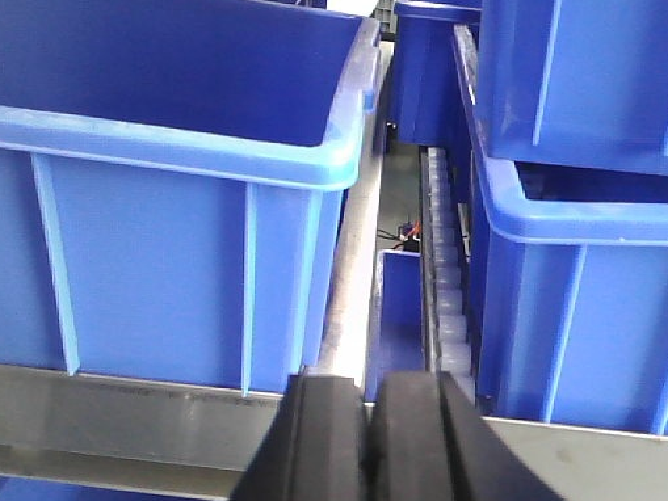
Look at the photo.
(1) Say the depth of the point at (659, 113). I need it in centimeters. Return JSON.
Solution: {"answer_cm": 33.2}
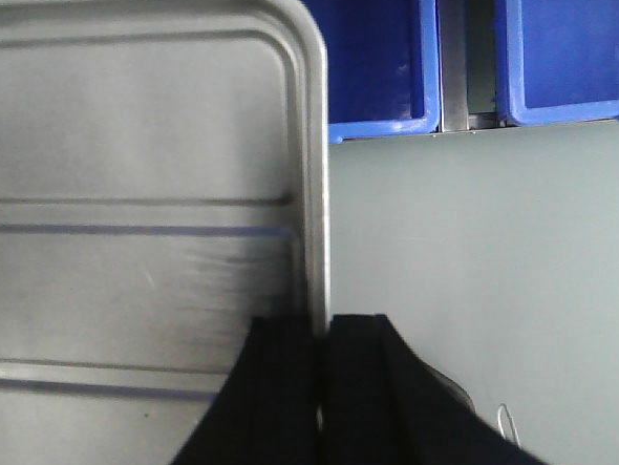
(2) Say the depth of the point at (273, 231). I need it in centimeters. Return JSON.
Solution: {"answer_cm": 12.8}
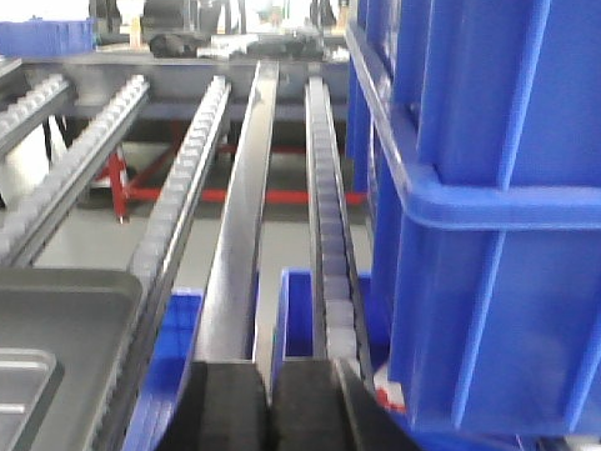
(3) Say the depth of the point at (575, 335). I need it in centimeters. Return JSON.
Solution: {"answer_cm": 34.9}
